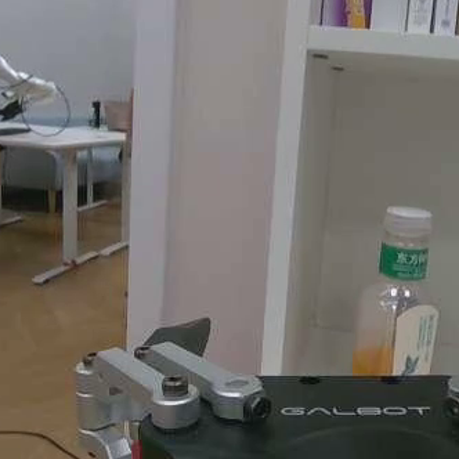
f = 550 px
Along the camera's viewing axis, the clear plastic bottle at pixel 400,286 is 46.0cm out.
